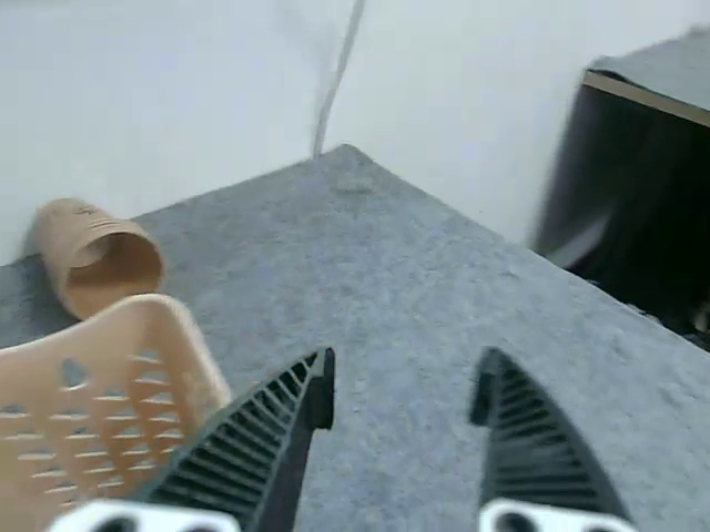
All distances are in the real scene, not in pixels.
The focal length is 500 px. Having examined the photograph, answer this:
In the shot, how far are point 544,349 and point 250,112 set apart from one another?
380 mm

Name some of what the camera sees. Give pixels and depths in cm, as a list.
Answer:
- paper cups (94,255): 45.5 cm
- basket (101,411): 21.8 cm

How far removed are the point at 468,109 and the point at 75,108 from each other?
22.46 inches

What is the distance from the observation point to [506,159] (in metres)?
0.979

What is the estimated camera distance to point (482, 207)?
1012 mm

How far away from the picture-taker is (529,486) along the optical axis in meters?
0.082

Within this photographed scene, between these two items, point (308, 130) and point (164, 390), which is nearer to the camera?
point (164, 390)

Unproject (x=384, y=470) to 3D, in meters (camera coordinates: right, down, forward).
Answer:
(0.010, 0.127, 0.311)

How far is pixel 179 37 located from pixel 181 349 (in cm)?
36.1

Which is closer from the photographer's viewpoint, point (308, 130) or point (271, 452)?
point (271, 452)

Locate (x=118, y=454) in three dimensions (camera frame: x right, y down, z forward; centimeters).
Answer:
(-11.7, 8.9, 23.5)

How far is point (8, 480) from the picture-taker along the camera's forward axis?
0.215 metres

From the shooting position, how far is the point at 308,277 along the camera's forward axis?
45.0cm

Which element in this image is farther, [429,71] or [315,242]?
[429,71]

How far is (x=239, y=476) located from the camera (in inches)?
3.35

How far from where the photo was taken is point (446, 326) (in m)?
0.411

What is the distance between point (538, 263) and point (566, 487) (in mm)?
423

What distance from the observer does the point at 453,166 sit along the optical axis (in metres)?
0.862
